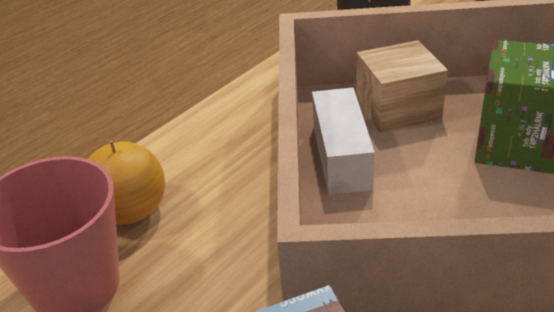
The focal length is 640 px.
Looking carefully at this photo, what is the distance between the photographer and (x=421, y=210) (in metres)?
0.484

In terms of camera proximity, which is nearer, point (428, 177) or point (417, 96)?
point (428, 177)

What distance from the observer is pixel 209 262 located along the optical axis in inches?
18.08

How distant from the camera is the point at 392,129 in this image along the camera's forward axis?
1.860 feet

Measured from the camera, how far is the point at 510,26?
0.596 metres

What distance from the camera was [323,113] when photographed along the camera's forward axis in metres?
0.528

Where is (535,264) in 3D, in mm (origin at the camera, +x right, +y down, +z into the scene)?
(151, 63, 376)

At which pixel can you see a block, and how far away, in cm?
(401, 85), 54.1 cm

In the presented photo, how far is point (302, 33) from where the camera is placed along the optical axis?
60.2cm

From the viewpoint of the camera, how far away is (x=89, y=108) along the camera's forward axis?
2.222 metres

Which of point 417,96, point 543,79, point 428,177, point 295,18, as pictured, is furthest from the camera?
point 295,18

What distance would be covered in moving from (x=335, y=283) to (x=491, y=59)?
0.231 metres

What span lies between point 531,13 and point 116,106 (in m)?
1.814

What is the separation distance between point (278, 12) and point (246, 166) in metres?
2.268

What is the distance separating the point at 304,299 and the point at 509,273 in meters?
0.131

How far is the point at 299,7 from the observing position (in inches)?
108.24

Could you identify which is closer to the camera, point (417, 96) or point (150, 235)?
point (150, 235)

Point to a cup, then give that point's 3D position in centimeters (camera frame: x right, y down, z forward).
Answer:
(46, 216), at (-16.3, 4.3, 44.9)

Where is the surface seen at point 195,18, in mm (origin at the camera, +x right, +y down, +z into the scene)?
(-349, -587, 2734)
